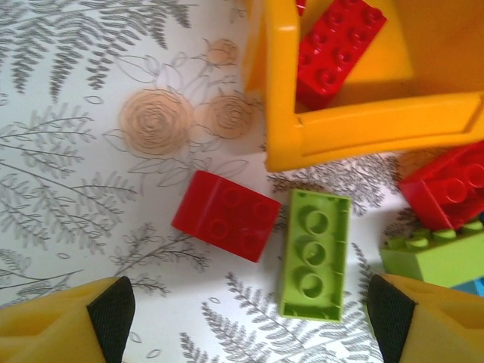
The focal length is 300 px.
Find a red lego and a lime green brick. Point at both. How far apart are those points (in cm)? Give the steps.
Red lego: pixel (221, 212), depth ≈ 14.2 cm
Lime green brick: pixel (314, 257), depth ≈ 15.4 cm
Gap in the image plane ≈ 5.4 cm
Depth gap = 15.4 - 14.2 = 1.2 cm
Straight-line distance = √(gap in the image plane² + depth gap²) = √(5.4² + 1.2²) = 5.5 cm
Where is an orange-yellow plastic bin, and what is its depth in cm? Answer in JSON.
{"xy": [401, 101], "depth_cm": 13.3}
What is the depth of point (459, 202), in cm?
15.6
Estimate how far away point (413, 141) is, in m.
0.144
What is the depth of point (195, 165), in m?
0.163
